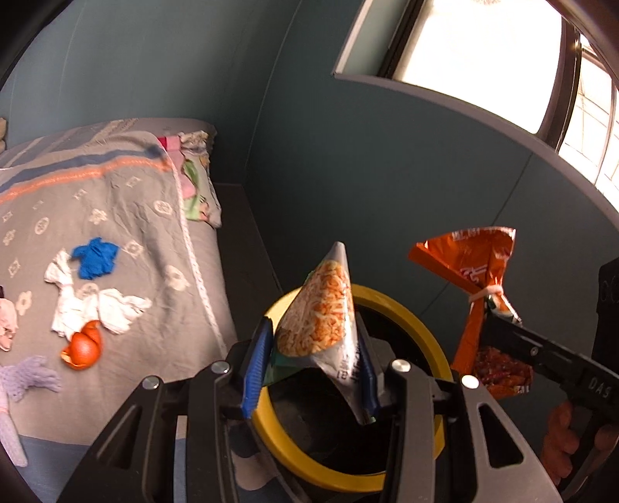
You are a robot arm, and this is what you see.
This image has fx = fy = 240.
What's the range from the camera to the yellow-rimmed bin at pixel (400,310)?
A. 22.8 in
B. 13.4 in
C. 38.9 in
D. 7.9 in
B. 13.4 in
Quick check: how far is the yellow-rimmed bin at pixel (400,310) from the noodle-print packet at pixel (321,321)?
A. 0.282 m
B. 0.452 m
A. 0.282 m
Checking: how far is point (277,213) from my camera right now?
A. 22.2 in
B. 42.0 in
B. 42.0 in
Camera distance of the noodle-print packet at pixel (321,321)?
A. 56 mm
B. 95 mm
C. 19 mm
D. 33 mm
B. 95 mm
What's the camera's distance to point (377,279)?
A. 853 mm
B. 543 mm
B. 543 mm
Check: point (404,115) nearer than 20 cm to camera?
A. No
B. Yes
A. No
